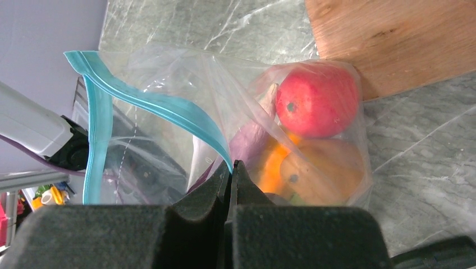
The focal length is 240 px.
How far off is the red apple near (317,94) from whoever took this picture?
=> 8.6 inches
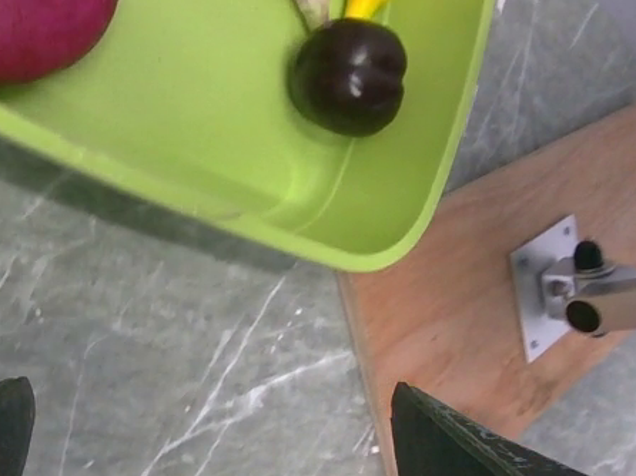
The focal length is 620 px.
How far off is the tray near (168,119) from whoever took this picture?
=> 12.6 inches
